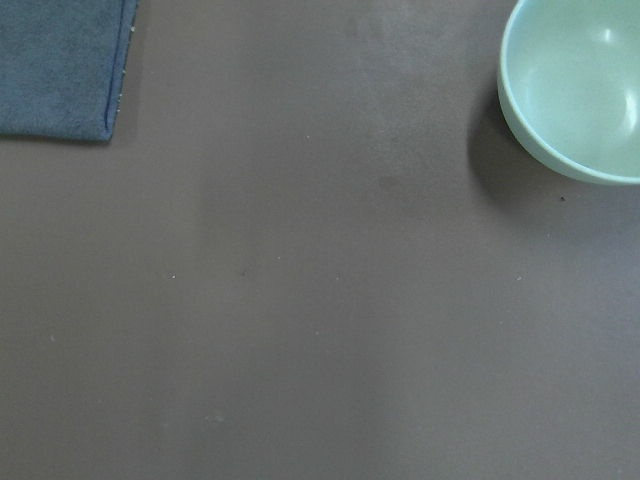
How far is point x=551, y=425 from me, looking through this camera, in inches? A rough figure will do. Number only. 11
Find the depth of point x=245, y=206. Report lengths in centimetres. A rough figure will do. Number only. 31
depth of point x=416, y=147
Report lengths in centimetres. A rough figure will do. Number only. 31
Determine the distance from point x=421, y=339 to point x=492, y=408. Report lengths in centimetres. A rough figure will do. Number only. 6
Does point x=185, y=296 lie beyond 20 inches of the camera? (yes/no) no
